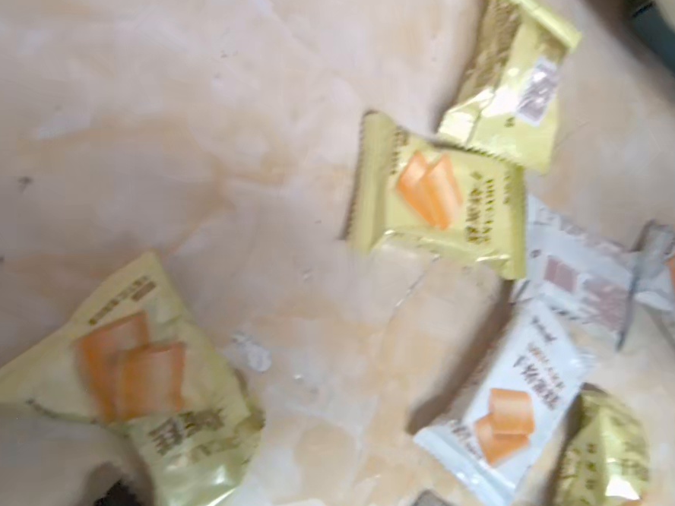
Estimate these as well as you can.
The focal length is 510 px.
Please report the distance between the lens and pixel column 639, row 454.
It's 8.8 inches away.
Is pixel column 507, row 229 in front of pixel column 122, row 106, as seen from the camera?
No.
How far off is pixel column 201, row 444 from pixel column 261, row 280?
About 2.3 inches, straight-line.
I'd like to know the distance between pixel column 185, row 296 and pixel column 122, row 106.
About 2.4 inches apart.
How far do you reckon pixel column 639, row 454 is from pixel column 394, row 397?
Looks like 4.9 inches.
Compute the depth of pixel column 185, row 296 in camera coordinates.
About 6.9 inches.
From the camera's point of view, is pixel column 201, row 444 or pixel column 261, row 280 farther away?
Pixel column 261, row 280 is deeper.
From where this photo was taken, how far away is pixel column 394, row 397?
8.0 inches from the camera.
